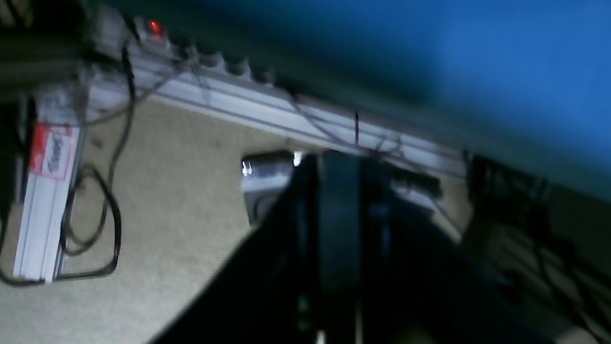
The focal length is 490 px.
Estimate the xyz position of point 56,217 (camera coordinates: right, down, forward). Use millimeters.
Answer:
(-402, 77, 833)

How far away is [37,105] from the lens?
789 mm

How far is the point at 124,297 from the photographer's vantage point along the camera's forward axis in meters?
0.929

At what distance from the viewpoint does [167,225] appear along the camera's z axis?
89.9 cm

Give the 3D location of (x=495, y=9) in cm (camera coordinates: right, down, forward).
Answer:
(5.3, -4.5, 13.7)

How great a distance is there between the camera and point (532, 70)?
0.469 ft

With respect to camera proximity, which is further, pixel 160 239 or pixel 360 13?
pixel 160 239

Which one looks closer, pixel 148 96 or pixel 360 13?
pixel 360 13

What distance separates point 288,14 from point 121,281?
88.8cm

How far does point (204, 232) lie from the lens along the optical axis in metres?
0.905

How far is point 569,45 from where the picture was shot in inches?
5.60

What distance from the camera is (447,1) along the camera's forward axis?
0.135 m

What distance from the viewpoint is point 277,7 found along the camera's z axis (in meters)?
0.135

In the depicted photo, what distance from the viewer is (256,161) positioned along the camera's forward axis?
0.844m

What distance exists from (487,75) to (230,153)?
0.749 meters

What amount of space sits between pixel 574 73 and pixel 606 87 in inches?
0.49

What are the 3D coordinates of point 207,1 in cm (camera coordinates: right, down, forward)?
(-2.5, -4.5, 13.7)

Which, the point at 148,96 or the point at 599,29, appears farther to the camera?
the point at 148,96

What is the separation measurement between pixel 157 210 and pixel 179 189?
0.056 metres

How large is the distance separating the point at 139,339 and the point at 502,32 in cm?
96.7
